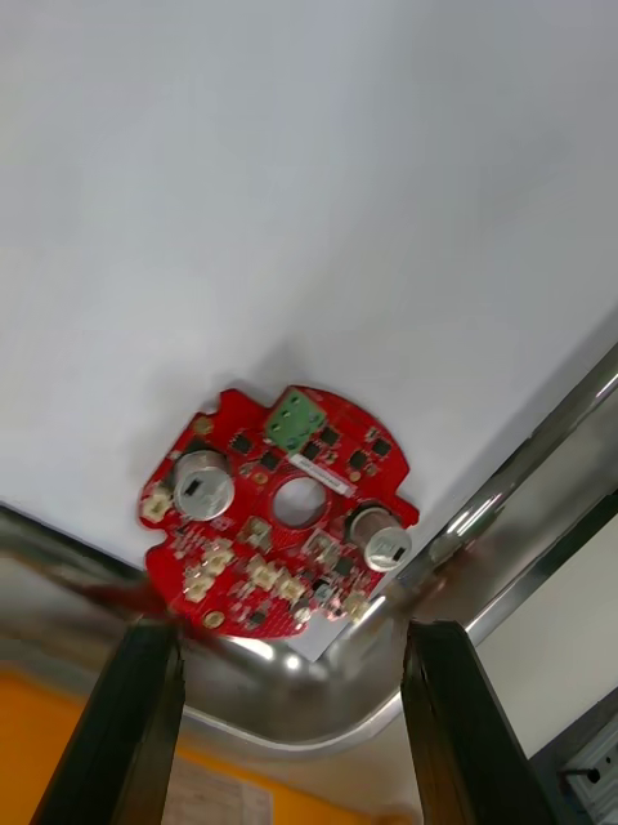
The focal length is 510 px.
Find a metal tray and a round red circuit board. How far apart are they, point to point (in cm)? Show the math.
Metal tray: pixel (514, 502), depth: about 17.9 cm
Round red circuit board: pixel (286, 511), depth: about 17.1 cm
Gap in the image plane: about 8.1 cm
Depth gap = 17.9 - 17.1 = 0.8 cm
Straight-line distance = sqrt(gap in the image plane^2 + depth gap^2) = sqrt(8.1^2 + 0.8^2) = 8.1 cm
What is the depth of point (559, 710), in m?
0.253
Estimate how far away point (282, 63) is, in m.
0.127
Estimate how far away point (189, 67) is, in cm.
12.4
